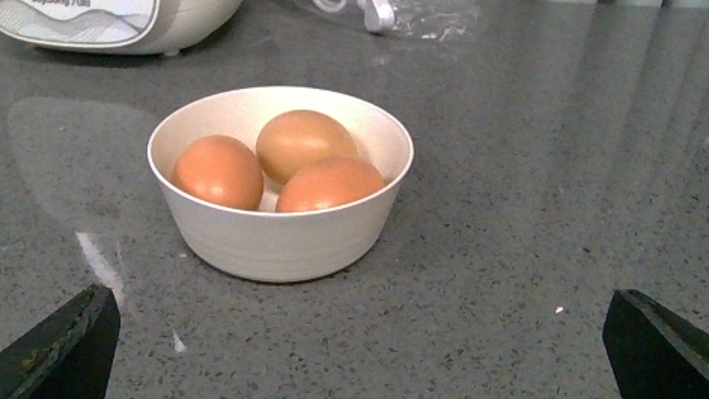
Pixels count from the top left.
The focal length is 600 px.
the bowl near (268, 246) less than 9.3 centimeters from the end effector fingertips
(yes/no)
no
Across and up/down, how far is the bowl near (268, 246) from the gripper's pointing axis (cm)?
2.1 to the left, 7.4 down
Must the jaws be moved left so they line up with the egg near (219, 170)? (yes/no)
yes
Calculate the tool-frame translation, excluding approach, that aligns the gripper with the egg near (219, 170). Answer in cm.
4.5 to the left, 6.2 down
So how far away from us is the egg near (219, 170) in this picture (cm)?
26.3
